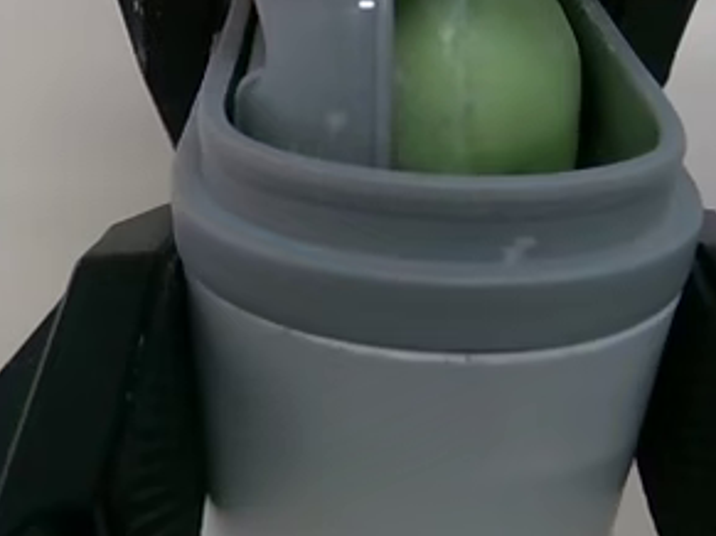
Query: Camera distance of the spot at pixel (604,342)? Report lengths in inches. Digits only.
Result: 2.8
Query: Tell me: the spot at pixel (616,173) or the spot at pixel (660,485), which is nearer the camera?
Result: spot at pixel (616,173)
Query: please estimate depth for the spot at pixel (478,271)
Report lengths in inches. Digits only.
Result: 2.6
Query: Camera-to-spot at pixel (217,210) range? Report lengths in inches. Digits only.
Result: 2.8
